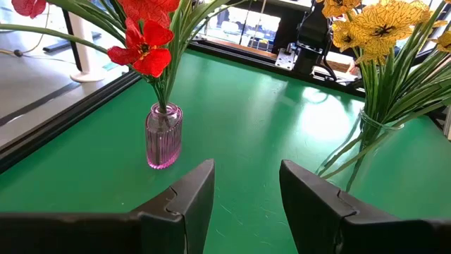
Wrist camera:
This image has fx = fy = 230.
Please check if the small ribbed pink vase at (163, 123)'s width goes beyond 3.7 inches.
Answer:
nope
